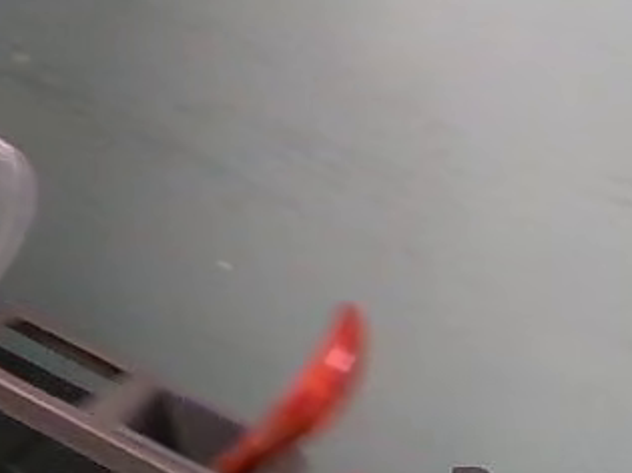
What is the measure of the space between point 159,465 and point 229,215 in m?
0.601

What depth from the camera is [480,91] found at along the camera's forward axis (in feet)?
2.607

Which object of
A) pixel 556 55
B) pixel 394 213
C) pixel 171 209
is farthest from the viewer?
pixel 171 209

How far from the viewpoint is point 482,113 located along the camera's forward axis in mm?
798

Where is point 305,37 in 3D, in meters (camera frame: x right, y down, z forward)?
(-0.011, -0.210, 0.824)

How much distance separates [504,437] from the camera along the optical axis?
33.69 inches

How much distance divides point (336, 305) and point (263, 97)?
240mm

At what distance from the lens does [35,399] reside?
0.987 ft

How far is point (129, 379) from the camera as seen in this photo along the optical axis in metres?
0.339

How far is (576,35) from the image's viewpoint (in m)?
0.764

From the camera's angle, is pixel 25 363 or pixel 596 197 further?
pixel 596 197

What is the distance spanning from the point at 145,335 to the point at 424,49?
18.02 inches

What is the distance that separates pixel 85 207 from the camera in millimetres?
922

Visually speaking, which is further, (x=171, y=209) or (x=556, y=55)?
(x=171, y=209)

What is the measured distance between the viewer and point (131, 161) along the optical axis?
897mm

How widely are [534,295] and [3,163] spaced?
0.595 metres

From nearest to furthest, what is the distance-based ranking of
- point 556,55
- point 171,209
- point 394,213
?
point 556,55 < point 394,213 < point 171,209

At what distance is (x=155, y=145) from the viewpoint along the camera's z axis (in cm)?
88.7

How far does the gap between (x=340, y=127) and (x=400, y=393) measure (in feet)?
0.967

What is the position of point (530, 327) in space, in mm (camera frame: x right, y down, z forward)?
(215, 92, 827)

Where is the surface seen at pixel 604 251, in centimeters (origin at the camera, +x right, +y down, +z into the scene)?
(27.8, 1.4, 79.6)

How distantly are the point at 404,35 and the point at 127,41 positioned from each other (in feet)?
1.016

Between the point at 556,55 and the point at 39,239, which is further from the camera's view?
the point at 39,239
